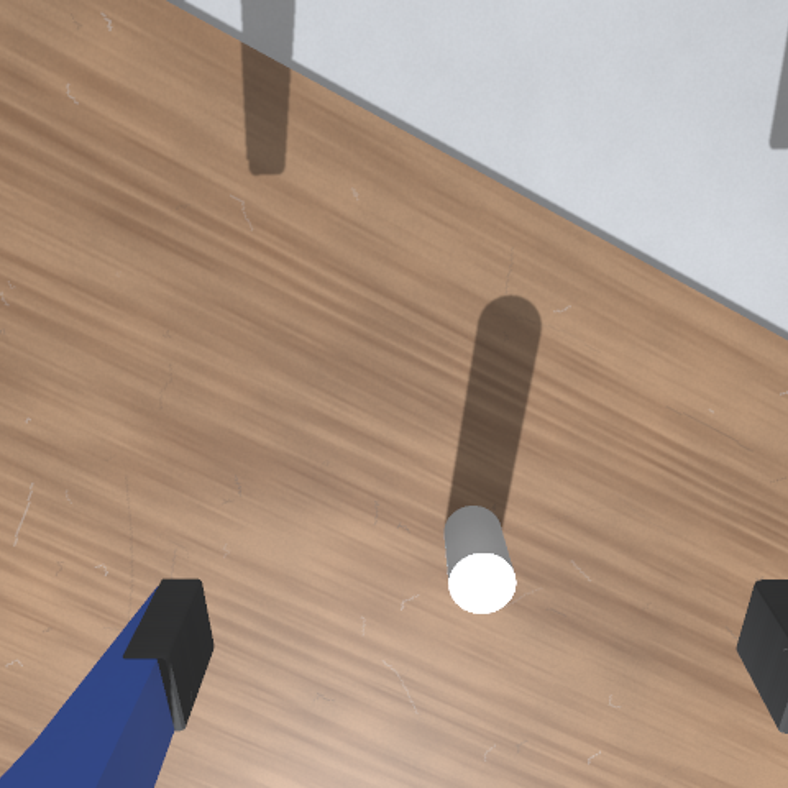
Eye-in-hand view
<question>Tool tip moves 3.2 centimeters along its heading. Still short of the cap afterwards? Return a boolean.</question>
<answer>false</answer>
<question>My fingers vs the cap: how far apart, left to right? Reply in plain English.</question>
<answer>Looks like 0.2 centimeters right.</answer>
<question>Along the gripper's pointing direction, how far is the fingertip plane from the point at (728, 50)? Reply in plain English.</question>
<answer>7.6 centimeters in the pointing direction.</answer>
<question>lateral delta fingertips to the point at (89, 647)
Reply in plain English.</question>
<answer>Roughly 10.5 centimeters left.</answer>
